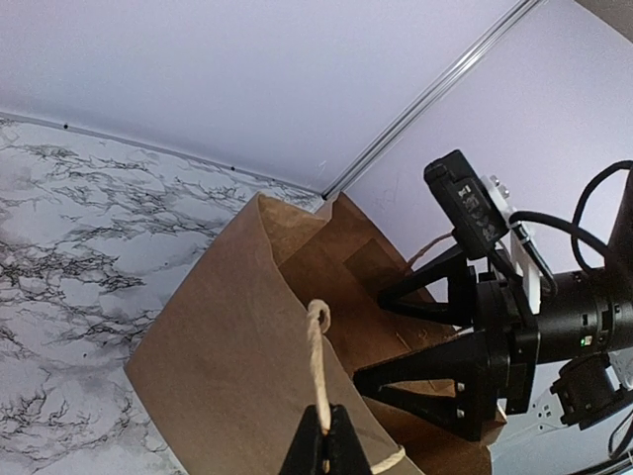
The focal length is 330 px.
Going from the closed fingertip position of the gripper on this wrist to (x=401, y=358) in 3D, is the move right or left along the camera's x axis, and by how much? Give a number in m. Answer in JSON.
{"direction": "right", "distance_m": 0.040}

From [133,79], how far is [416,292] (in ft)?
1.977

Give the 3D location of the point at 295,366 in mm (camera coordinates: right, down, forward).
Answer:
(-15, 68, 178)

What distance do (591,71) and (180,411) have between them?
3.298ft

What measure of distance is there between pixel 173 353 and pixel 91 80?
1.735ft

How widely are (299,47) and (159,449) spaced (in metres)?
0.718

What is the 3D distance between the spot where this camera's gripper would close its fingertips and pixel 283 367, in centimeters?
9.6

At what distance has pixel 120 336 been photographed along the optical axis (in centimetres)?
36.0

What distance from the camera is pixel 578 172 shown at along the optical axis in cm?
57.8

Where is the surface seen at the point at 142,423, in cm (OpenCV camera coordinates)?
(-20.9, 20.8, 31.2)

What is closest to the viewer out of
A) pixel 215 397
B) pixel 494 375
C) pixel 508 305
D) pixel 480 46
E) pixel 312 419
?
pixel 312 419

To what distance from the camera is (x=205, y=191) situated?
2.135ft

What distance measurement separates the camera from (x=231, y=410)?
0.744 ft

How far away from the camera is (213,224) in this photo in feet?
2.001

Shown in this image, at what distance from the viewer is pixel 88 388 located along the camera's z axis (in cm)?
29.2

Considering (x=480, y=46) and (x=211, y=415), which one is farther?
(x=480, y=46)

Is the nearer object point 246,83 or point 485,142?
point 246,83

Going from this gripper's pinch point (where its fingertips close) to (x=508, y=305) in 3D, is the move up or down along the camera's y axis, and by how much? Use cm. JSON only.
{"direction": "up", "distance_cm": 2.0}

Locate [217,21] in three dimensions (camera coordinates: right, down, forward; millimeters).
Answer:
(-189, -399, 488)

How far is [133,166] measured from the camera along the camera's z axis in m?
0.550

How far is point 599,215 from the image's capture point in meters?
0.541

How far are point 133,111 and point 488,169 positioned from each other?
80.1 centimetres

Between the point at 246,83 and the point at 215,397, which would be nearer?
the point at 215,397

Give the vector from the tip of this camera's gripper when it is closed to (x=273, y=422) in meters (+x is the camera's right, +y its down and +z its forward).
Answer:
(-0.034, 0.066, 0.107)

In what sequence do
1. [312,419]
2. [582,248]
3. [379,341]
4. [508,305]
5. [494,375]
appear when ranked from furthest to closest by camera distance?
[582,248]
[379,341]
[508,305]
[494,375]
[312,419]

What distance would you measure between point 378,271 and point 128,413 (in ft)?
1.061

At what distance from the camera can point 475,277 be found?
229mm
